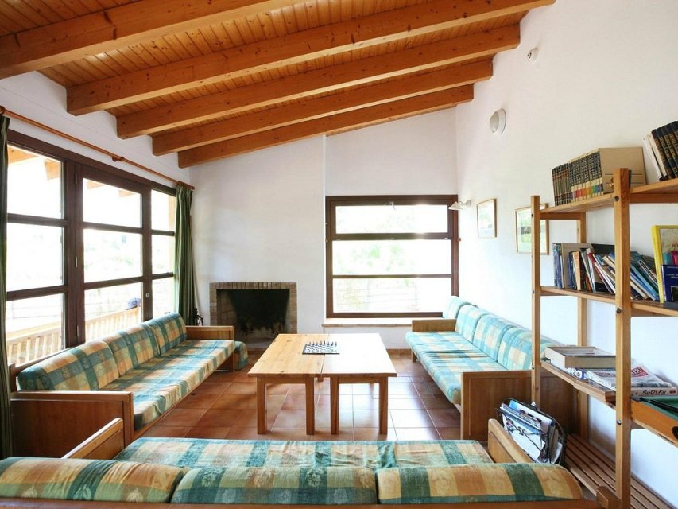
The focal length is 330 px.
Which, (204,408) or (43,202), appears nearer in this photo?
(43,202)

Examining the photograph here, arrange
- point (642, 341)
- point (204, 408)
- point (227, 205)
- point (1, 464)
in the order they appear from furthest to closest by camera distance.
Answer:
1. point (227, 205)
2. point (204, 408)
3. point (642, 341)
4. point (1, 464)

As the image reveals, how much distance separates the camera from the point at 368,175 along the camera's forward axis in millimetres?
4579

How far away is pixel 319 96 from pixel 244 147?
116cm

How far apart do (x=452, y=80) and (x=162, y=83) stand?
9.07 ft

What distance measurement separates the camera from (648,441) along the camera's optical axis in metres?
1.69

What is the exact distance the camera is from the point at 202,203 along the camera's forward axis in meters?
4.45

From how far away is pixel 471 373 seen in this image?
7.30 ft

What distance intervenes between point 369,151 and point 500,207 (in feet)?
6.61

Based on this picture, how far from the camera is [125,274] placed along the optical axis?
3.35 m

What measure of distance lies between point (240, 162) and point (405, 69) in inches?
97.3

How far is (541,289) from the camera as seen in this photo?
1967 millimetres

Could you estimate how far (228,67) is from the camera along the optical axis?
95.1 inches

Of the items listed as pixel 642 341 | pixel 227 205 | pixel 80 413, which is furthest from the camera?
pixel 227 205

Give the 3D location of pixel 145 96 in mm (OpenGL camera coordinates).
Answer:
(-1454, 1190, -2489)

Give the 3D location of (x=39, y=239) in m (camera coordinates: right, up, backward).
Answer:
(-2.19, 0.11, -2.43)

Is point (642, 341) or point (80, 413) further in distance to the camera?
point (80, 413)

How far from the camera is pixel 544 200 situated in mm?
2551

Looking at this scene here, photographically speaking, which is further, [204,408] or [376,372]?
[204,408]

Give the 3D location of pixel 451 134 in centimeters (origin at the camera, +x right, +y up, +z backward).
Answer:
(157, 167, -452)

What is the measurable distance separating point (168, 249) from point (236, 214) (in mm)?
950

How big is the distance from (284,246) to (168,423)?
93.5 inches

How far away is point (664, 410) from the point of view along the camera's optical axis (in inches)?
47.2
